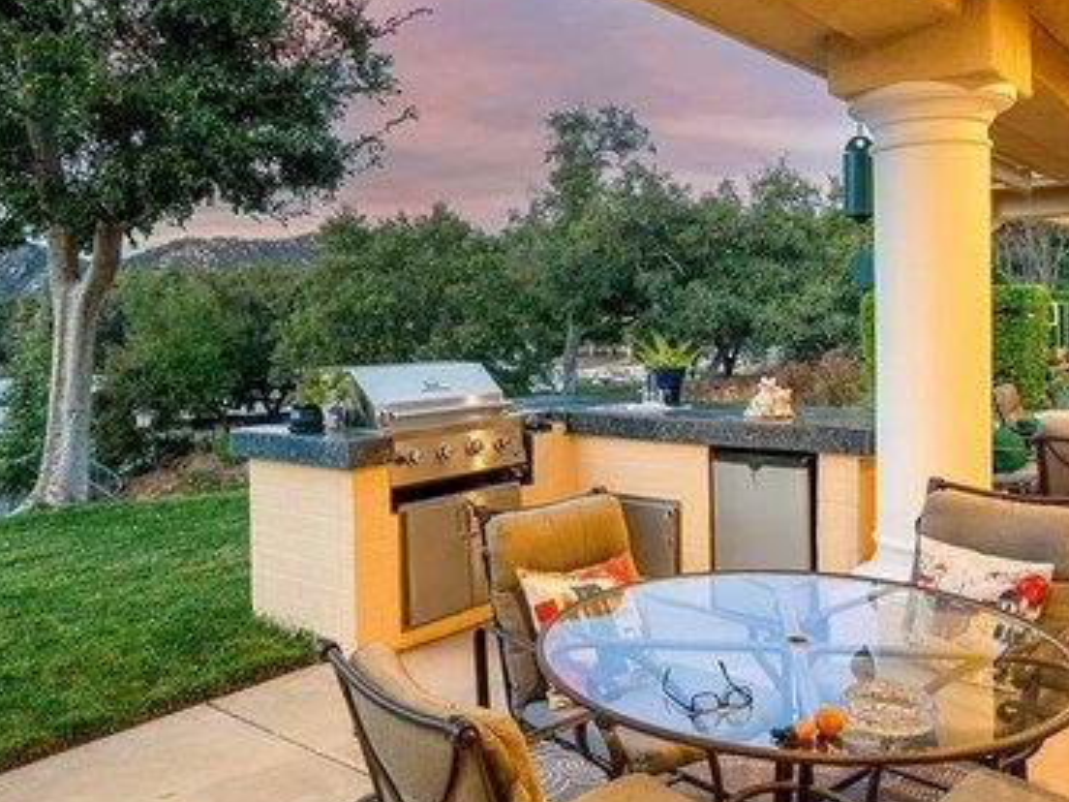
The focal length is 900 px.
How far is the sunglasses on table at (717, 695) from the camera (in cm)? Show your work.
Opposite edges: (664, 697), (749, 686)
Real size ~ 18.9 cm
Apparent size = sqrt((749 - 664)**2 + (697 - 686)**2) = 86 px
Depth = focal length * real size / apparent size = 900 * 18.9 / 86 = 197.8 cm
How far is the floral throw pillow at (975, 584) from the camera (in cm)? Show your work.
Opposite edges: (915, 563), (1051, 592)
Real size ~ 39.8 cm
Apparent size = sqrt((1051 - 915)**2 + (592 - 563)**2) = 139 px
Depth = focal length * real size / apparent size = 900 * 39.8 / 139 = 257.7 cm
